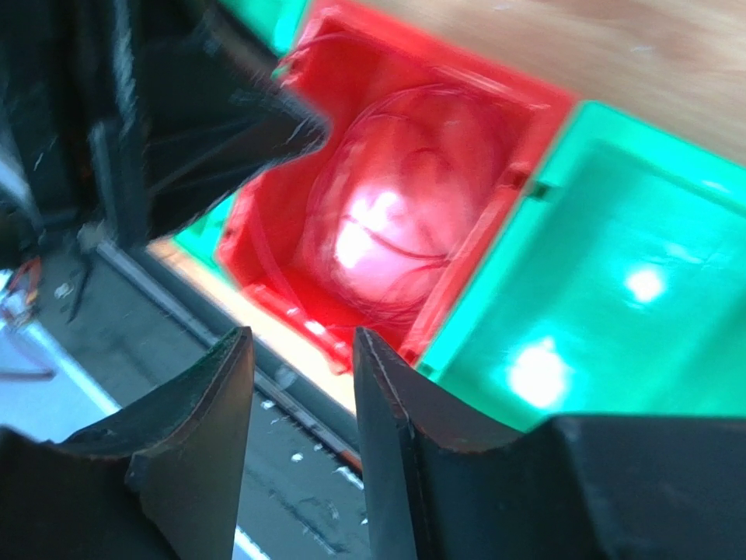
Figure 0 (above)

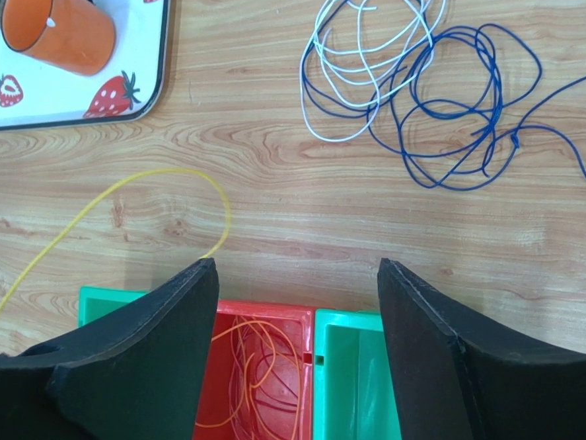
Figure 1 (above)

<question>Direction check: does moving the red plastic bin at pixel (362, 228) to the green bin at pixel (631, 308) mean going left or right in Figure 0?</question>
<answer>right</answer>
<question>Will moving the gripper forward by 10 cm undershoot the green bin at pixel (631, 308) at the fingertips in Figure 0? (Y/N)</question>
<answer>N</answer>
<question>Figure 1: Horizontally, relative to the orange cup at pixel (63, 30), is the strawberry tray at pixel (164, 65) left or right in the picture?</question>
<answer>right</answer>
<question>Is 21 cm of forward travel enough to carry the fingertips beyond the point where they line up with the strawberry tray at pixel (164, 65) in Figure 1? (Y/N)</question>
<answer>N</answer>
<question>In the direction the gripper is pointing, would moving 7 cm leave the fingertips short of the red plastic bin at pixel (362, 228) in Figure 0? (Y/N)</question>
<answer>Y</answer>
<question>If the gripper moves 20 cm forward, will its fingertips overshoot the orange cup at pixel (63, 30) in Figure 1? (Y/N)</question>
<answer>N</answer>
